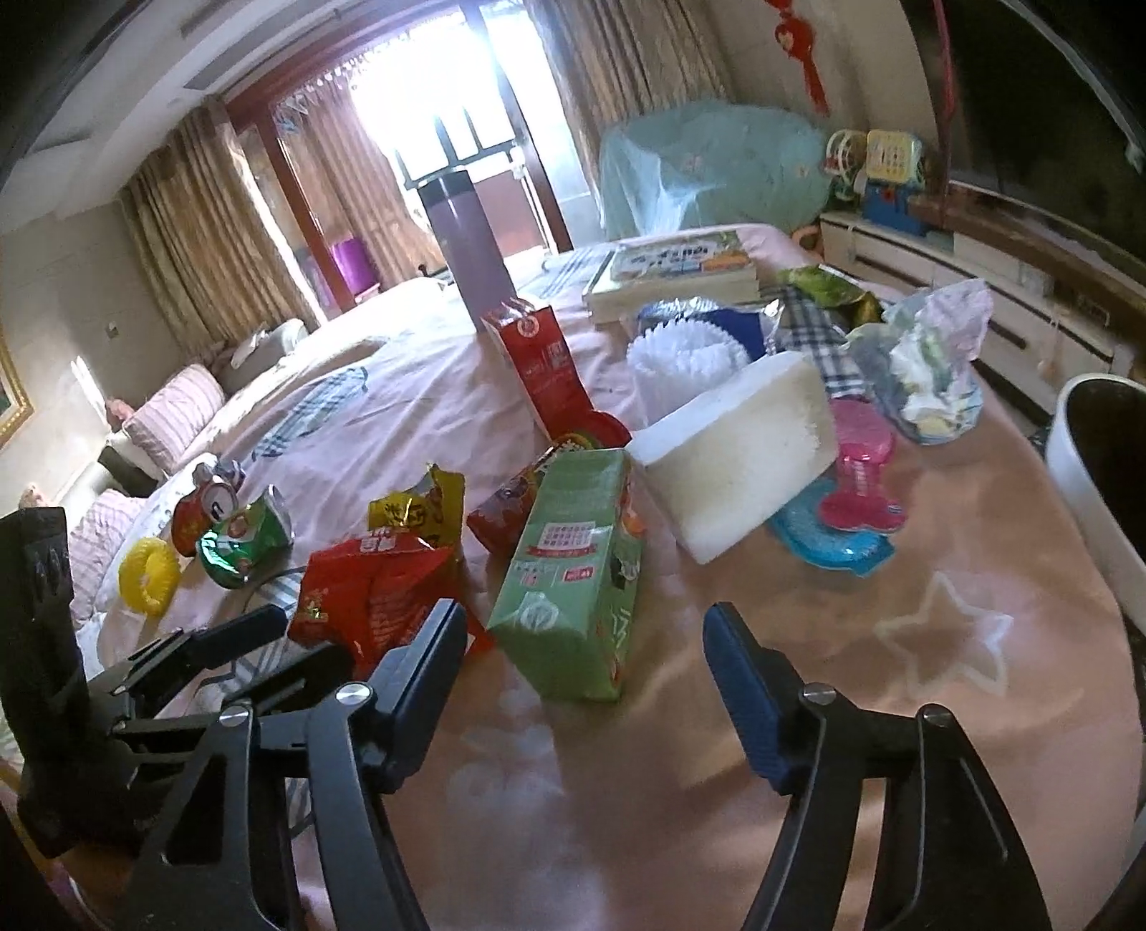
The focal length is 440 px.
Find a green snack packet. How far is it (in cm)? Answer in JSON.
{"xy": [563, 612], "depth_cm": 11.6}
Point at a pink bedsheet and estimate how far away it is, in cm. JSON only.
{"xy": [627, 816], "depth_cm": 10.1}
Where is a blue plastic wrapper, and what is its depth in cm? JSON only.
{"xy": [753, 324], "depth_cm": 20.8}
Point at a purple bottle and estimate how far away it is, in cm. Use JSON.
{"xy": [459, 224], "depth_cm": 39.8}
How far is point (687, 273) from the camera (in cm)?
33.2
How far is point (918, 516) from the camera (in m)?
0.14
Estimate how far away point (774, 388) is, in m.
0.14
